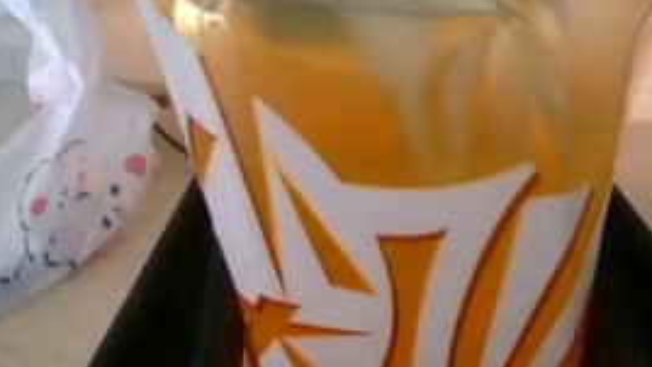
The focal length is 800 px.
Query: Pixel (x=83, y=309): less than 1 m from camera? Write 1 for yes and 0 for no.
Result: 1
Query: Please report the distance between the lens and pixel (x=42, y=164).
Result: Maybe 0.456 m.
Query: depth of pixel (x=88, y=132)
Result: 0.487 m from the camera.
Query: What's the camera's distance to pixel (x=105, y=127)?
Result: Roughly 0.516 m.
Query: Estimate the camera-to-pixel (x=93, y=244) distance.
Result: About 0.500 m from the camera.
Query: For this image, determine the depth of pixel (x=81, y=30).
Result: Maybe 0.481 m.
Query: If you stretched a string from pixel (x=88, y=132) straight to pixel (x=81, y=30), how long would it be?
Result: My estimate is 0.061 m.
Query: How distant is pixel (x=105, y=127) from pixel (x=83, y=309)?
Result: About 0.118 m, straight-line.
